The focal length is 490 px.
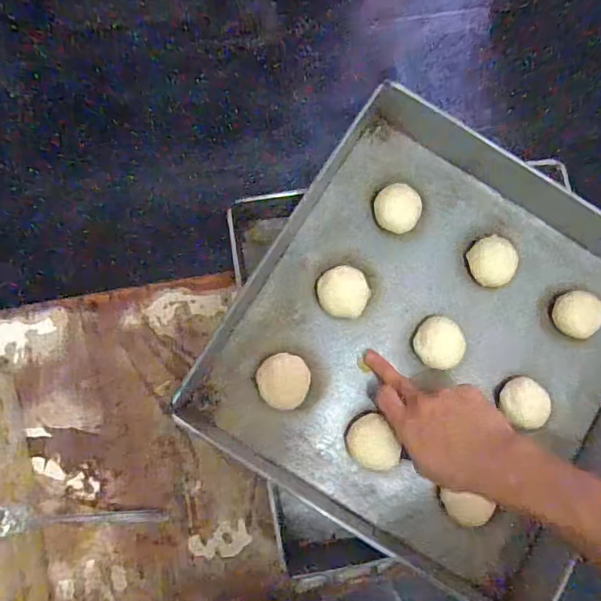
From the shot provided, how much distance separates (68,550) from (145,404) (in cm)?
17.8

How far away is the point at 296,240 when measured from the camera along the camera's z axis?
1.819 feet

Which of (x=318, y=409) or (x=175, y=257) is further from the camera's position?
(x=175, y=257)

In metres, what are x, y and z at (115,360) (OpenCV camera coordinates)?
(-0.217, 0.071, 0.583)

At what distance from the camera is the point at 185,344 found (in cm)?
59.4

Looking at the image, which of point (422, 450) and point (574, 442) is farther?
point (574, 442)

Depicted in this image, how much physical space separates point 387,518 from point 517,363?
0.229 metres

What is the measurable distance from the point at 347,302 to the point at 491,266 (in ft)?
0.560

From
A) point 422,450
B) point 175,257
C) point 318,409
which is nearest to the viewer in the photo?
point 422,450

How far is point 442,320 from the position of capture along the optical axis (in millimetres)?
539

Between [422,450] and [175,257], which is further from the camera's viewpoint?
[175,257]

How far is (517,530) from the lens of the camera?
48.7 cm

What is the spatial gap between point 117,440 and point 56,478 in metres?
0.075

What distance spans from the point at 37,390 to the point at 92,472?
0.113 m

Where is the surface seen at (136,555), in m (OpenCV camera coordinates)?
(-0.185, 0.289, 0.552)

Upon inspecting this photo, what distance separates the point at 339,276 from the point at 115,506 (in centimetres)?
36.4

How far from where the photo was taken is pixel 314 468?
1.699ft

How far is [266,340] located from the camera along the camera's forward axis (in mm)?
542

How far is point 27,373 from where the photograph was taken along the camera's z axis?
57.2 centimetres

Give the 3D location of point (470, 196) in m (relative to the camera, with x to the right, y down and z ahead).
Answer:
(0.204, -0.124, 0.588)

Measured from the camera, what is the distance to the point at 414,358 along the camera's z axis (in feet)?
1.818

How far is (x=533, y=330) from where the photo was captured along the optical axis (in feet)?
1.840

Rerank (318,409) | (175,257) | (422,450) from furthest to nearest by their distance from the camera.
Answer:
(175,257) > (318,409) > (422,450)
